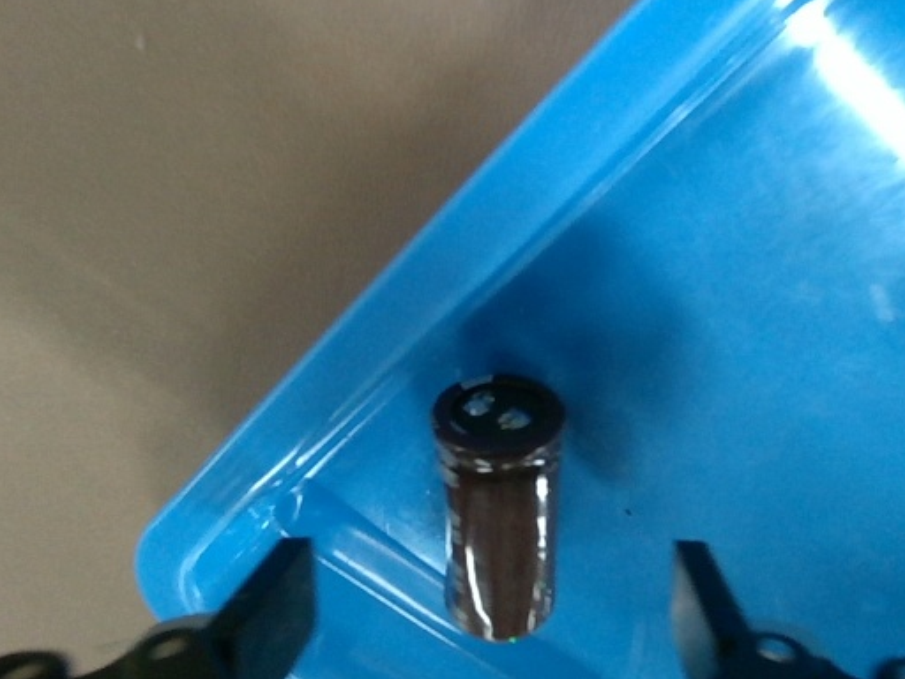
alignment offset from the tool axis to the dark electrolytic capacitor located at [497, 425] - Right: 0.2 centimeters / up: 4.2 centimeters
the dark electrolytic capacitor observed depth - 14.8 centimeters
